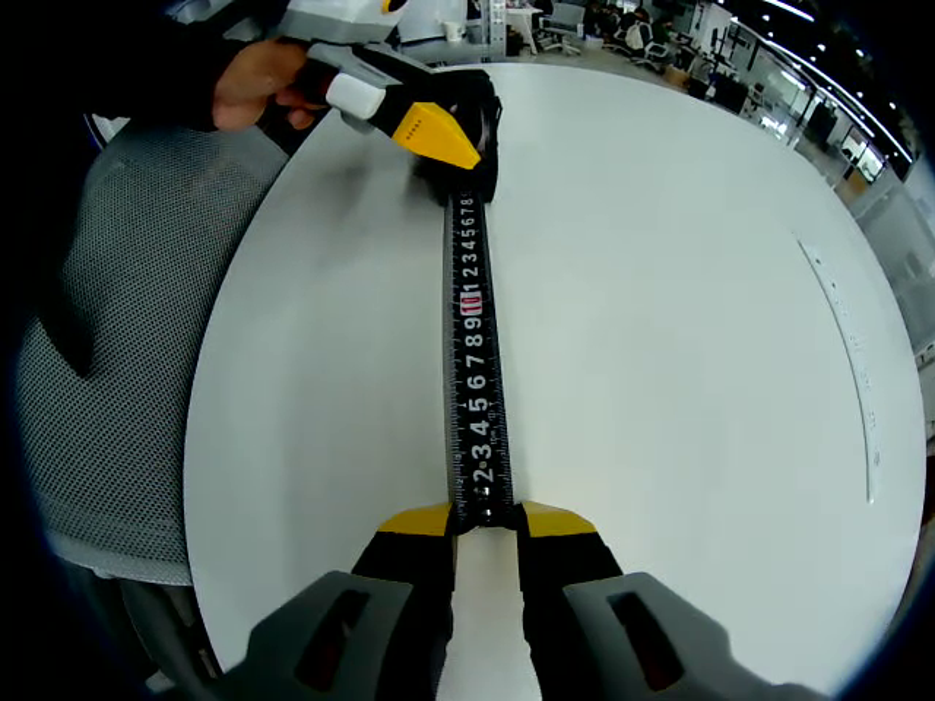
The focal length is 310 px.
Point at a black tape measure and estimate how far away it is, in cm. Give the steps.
Position in the image: (478, 444)
Edges: (446, 363), (499, 358)
Size in the image = sqrt((499 - 446)^2 + (363 - 358)^2) = 53 px
Actual size: about 2.2 cm
Depth = focal length * actual size / size in the image = 310 * 2.2 / 53 = 12.9 cm
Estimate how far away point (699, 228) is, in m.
0.18
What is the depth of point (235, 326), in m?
0.17
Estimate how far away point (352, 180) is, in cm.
21.8
